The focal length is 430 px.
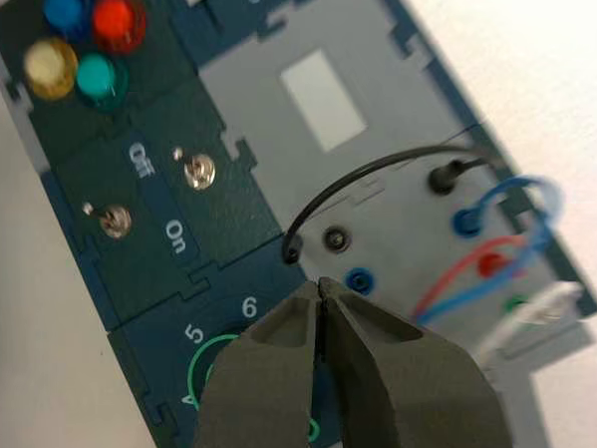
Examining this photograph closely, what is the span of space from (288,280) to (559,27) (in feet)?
0.806

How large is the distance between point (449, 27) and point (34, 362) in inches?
15.57

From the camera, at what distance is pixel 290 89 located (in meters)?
0.215

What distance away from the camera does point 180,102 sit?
225mm

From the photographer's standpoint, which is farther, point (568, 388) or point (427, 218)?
point (568, 388)

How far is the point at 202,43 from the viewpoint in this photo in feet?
0.736

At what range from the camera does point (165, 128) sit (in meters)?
0.225

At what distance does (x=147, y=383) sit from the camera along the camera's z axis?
0.715 feet

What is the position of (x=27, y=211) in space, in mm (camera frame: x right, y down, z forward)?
(-219, -11, 337)

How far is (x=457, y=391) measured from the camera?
2.84 inches

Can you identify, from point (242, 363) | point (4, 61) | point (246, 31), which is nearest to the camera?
point (242, 363)

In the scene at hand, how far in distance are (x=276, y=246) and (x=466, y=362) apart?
0.141 meters

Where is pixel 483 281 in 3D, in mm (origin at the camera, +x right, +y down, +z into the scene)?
(84, 26, 194)

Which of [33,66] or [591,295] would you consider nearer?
[591,295]

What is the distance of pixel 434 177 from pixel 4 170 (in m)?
0.340

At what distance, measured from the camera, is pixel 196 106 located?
0.732 feet

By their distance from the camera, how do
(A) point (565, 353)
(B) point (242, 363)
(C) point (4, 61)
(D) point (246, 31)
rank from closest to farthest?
(B) point (242, 363) → (A) point (565, 353) → (D) point (246, 31) → (C) point (4, 61)

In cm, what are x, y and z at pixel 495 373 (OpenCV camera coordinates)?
(8.8, 6.7, 19.1)

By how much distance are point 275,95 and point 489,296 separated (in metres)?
0.142

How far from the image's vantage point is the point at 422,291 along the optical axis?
0.198 m

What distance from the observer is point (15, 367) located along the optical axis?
1.082ft

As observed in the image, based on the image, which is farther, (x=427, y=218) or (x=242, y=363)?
(x=427, y=218)
